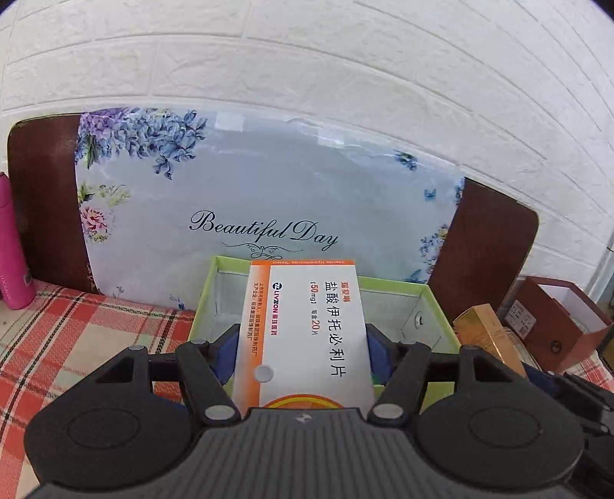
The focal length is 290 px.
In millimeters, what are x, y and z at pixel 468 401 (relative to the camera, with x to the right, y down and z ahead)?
(41, 35, 56)

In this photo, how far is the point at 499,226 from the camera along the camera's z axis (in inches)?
13.99

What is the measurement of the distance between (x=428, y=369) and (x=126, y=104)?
14.09 inches

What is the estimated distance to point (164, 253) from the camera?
0.320 m

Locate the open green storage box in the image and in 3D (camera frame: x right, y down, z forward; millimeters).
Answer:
(398,306), at (131, 63, 372)

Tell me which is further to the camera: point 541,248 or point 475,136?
point 541,248

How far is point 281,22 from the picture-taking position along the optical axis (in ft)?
0.731

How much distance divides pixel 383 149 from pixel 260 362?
10.41 inches

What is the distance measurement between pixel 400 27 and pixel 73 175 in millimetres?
423

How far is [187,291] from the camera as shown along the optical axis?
0.354 m

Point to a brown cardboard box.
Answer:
[557, 331]

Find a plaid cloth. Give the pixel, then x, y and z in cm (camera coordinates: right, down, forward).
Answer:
[76,331], at (-28.5, 8.9, 26.9)

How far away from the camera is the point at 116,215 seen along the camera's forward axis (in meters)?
0.284

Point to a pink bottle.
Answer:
(11, 245)

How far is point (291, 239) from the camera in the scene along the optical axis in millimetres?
330

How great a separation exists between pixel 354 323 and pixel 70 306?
15.24 inches

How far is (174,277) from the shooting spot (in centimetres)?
34.1

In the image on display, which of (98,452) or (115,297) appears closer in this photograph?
(98,452)

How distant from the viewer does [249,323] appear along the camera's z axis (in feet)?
0.434

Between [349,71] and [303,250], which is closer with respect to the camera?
[349,71]

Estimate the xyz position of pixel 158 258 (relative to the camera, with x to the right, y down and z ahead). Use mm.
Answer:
(-179, -2, 323)
